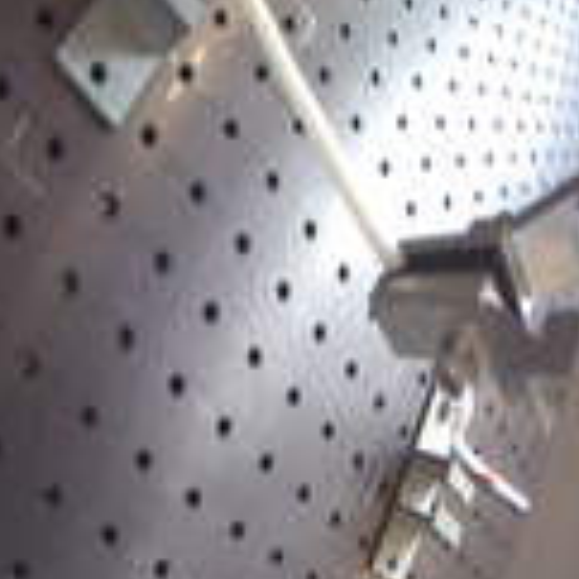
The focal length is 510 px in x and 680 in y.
[request] is the point at column 126, row 303 nearer to camera compared to the point at column 251, row 59
(Y/N)
[reply] Y
[request] is the point at column 2, row 83 nearer to camera compared to the point at column 318, row 279
(Y/N)
[reply] Y
[request] Say the depth of the point at column 122, row 428. Round it.
[reply] 0.17 meters
[request] From where this photo was taken, how far away is the point at column 160, row 232? Round it.
[reply] 0.18 meters
[request] How far apart, point to point, are the point at column 126, row 303 and the point at column 318, row 279? Round it.
[reply] 0.09 meters
[request] How far apart are the point at column 117, row 394 and the point at column 122, row 428 in real space, point to point? Round it.
[reply] 0.01 meters
[request] depth of the point at column 117, row 394
Round it.
[reply] 0.17 meters
